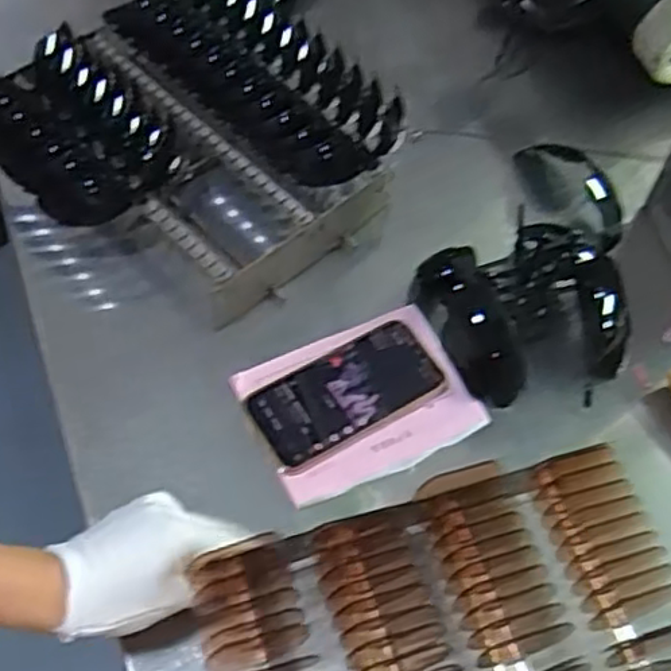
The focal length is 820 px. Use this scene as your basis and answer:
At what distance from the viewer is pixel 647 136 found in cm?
86.0

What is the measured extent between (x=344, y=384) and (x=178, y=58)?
1.151 ft

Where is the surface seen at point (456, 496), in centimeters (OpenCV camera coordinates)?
(9.3, 12.6, 62.5)

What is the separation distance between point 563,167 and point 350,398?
1.083 ft

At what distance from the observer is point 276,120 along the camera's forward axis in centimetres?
72.0

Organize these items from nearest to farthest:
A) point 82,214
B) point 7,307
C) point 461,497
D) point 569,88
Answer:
point 461,497, point 82,214, point 569,88, point 7,307

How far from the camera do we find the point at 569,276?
69.0 cm

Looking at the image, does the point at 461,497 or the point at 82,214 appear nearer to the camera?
the point at 461,497

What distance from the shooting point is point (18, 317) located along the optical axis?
166.1 cm

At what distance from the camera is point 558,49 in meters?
0.910

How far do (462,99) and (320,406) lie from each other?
480 millimetres

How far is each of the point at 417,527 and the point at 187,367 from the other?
22.9cm

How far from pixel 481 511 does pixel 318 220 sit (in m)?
0.277

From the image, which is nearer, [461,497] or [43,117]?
[461,497]

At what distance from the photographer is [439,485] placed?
1.962ft

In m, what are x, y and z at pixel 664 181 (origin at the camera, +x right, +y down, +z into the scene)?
(0.304, -0.140, 0.765)

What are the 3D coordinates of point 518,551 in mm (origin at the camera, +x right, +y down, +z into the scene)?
(141, 168, 619)

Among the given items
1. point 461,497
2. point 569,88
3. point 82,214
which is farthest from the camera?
point 569,88

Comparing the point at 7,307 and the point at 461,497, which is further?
the point at 7,307

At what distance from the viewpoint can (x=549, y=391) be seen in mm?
689

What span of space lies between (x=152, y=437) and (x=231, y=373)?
81 millimetres

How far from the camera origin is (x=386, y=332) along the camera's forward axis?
69.5 centimetres

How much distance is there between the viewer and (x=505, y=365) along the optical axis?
0.672 m
